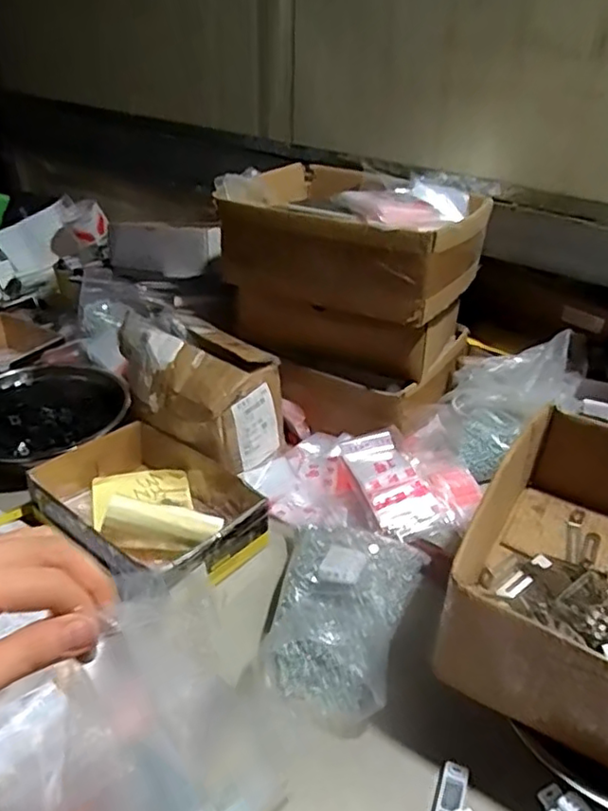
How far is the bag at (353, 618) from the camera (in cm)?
66.4
